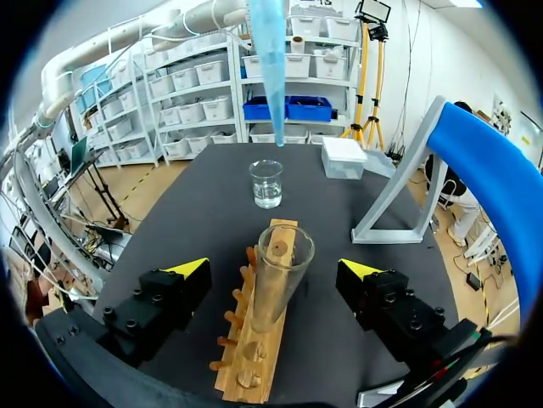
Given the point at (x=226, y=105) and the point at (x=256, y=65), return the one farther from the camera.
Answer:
point at (x=226, y=105)
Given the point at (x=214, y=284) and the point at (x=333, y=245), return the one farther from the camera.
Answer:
point at (x=333, y=245)
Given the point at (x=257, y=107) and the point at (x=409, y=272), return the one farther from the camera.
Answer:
point at (x=257, y=107)
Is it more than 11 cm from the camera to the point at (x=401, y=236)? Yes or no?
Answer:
yes
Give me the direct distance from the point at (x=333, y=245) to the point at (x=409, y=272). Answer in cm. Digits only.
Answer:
15.9
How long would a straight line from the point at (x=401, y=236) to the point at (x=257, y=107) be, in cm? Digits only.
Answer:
162.5
